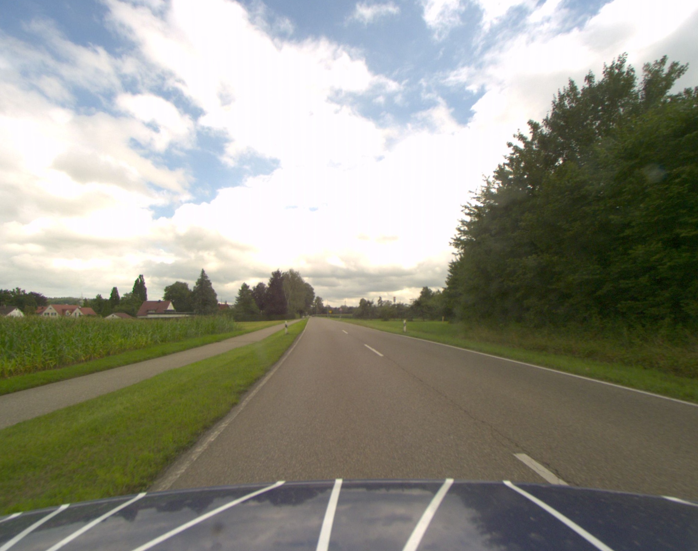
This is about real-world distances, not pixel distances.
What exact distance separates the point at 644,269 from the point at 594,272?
4.90ft

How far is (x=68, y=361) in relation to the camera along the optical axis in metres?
10.6

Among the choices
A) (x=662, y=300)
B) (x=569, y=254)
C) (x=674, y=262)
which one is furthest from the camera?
(x=569, y=254)

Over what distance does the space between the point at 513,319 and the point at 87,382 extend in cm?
1934

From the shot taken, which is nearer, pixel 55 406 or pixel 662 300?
pixel 55 406

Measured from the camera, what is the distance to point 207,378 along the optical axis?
28.9 feet

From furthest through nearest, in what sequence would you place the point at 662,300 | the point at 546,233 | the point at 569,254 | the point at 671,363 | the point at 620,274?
the point at 569,254, the point at 546,233, the point at 620,274, the point at 662,300, the point at 671,363

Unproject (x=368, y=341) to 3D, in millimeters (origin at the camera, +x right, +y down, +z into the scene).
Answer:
(997, 3524, 16907)

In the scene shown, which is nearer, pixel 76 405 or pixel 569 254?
pixel 76 405

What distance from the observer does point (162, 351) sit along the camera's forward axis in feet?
48.5

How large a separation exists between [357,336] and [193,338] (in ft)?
37.5

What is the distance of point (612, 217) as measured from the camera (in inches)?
424

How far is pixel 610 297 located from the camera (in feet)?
39.3

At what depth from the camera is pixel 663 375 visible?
24.5 ft

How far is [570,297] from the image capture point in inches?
587

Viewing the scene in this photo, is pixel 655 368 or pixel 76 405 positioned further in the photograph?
pixel 655 368

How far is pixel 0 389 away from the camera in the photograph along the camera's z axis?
7452 millimetres

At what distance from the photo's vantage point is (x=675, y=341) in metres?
9.39

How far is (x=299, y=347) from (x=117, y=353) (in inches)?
307

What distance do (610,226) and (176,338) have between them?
21411mm

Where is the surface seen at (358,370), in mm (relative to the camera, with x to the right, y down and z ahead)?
(247, 2643, 8762)

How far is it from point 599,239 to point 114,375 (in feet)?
54.4

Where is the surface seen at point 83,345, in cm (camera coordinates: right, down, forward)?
(-979, 260, 1153)
